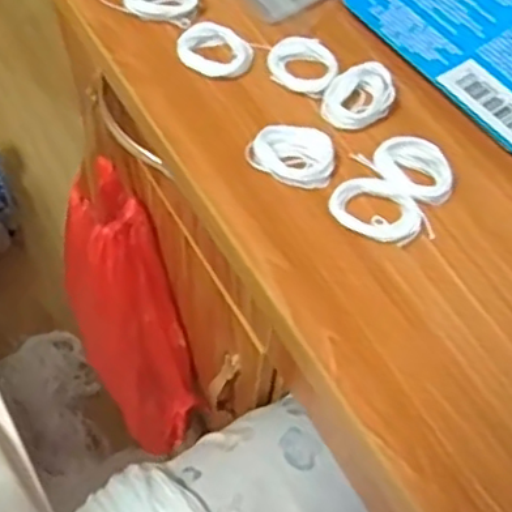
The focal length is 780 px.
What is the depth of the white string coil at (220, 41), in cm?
36.2
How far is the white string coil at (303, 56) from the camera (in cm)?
35.5
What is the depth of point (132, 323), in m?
0.64
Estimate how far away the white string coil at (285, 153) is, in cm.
32.7
